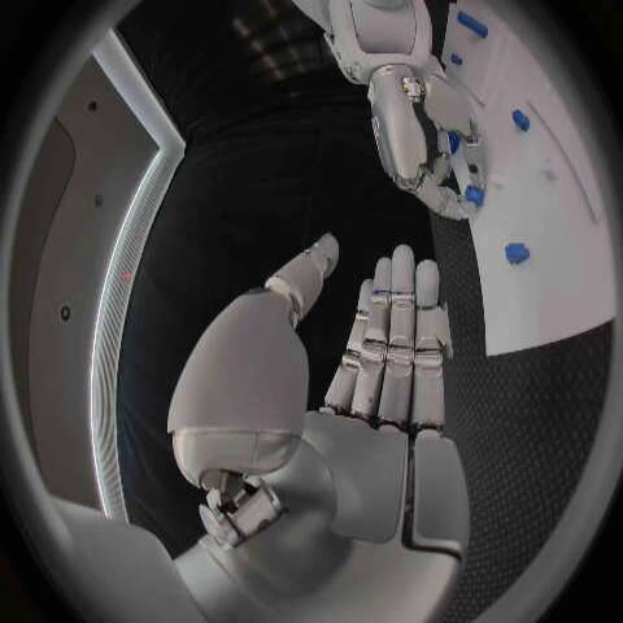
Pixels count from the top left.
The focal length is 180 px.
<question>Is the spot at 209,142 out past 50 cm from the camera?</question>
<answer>Yep</answer>
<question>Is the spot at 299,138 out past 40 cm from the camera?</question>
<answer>Yep</answer>
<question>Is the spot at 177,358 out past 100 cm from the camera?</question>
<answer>Nope</answer>
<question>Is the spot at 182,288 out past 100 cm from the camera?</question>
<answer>Nope</answer>
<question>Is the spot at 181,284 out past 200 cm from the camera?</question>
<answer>Nope</answer>
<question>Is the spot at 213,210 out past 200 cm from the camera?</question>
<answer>Nope</answer>
